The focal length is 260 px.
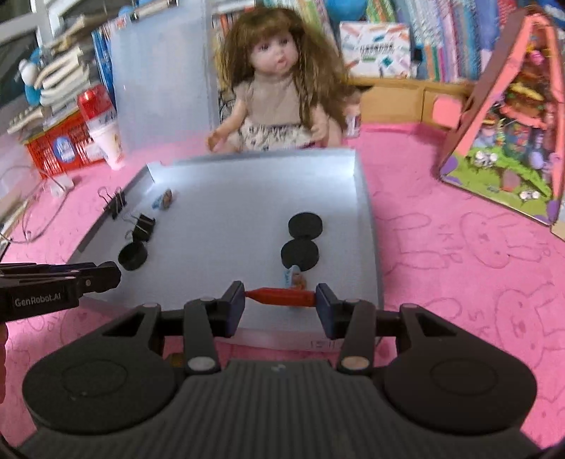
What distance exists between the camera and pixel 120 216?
11.78 inches

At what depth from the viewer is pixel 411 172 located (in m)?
0.31

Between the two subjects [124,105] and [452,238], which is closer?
[452,238]

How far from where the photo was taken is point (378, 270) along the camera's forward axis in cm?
17.2

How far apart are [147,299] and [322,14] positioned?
0.50 m

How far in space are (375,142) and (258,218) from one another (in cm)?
23.5

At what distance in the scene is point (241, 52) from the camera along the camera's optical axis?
0.960 feet

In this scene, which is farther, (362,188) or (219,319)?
(362,188)

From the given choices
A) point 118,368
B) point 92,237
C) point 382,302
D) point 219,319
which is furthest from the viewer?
point 92,237

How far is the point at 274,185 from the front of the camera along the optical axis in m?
0.31

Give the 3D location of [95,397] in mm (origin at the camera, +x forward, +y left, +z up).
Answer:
(36, 39, -37)

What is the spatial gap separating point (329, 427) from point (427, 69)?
49.2 centimetres

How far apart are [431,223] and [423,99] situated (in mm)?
261

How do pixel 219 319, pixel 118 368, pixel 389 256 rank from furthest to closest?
pixel 389 256, pixel 219 319, pixel 118 368

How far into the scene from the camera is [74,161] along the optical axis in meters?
0.52

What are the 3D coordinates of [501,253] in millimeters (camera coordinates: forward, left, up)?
(194, -225, -29)

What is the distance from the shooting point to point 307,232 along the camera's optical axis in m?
0.24

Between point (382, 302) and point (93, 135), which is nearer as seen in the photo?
point (382, 302)

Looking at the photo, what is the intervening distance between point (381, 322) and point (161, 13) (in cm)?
51.9

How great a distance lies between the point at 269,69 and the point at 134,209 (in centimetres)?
26.3

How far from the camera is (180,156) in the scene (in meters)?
0.41

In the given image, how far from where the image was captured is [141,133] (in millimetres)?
417

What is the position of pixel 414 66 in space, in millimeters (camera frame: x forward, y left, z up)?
(339, -226, 265)
